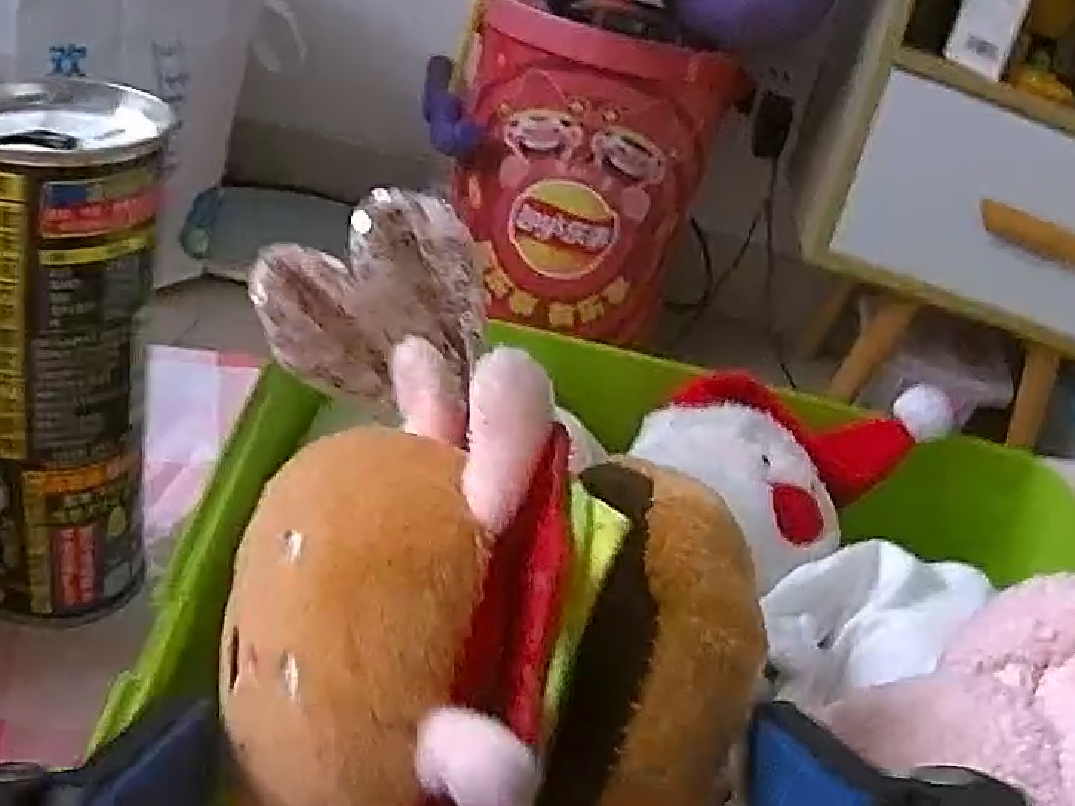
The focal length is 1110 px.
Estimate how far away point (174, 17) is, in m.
0.926
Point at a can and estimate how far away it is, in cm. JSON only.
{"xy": [55, 175], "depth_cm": 21.0}
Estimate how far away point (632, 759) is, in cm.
13.6
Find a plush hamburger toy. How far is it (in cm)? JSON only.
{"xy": [484, 670], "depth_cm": 13.4}
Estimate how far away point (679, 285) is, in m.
1.222
